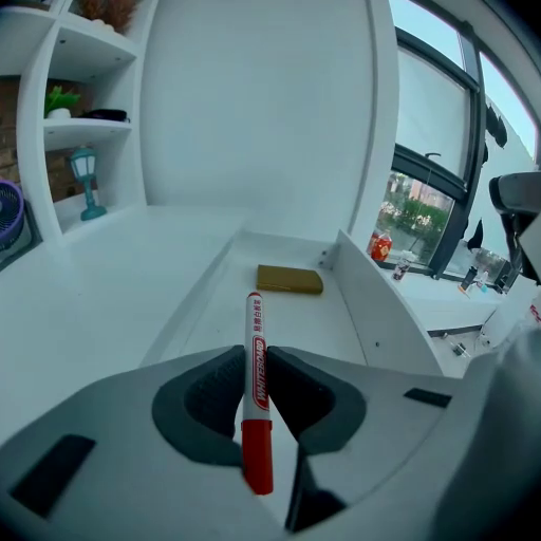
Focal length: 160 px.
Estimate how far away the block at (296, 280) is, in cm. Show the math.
Real size ≈ 15.1 cm
Endpoints: (257, 277), (322, 282)
Size in pixels = √((322 - 257)² + (282 - 277)²) = 65 px
Depth = focal length · real size / size in pixels = 160 · 15.1 / 65 = 37.2 cm
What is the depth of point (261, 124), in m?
0.403
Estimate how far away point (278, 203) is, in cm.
54.4
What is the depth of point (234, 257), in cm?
43.9
